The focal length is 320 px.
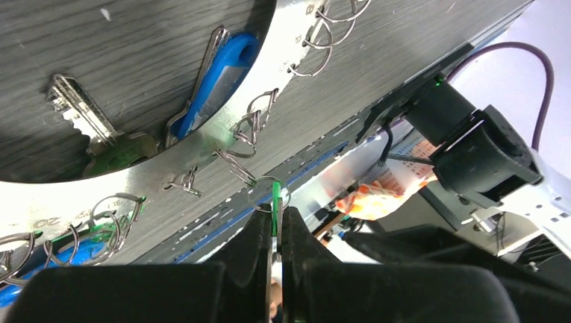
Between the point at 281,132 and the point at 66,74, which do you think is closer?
the point at 66,74

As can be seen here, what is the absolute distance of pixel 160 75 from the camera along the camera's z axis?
9.4cm

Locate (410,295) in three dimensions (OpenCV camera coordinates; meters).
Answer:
(0.012, 0.013, 0.031)

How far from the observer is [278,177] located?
0.291m

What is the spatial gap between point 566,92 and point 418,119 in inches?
13.39

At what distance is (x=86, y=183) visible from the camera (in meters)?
0.096

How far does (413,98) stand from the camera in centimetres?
37.6

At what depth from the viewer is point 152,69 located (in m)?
0.091

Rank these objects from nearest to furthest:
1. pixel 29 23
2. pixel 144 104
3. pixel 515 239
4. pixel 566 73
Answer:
pixel 29 23
pixel 144 104
pixel 566 73
pixel 515 239

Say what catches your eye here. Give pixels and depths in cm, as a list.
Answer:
- green-headed key (105, 146): 9.7 cm
- blue key (221, 68): 10.4 cm

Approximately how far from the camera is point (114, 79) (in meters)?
0.084

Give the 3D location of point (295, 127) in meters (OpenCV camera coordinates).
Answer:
(0.006, -0.023, 0.216)

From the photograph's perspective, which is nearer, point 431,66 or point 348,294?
point 348,294

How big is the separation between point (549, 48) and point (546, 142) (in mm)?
171

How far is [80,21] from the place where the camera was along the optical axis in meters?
0.067

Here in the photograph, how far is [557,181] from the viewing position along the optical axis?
0.345 metres

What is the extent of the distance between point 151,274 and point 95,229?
0.107 metres
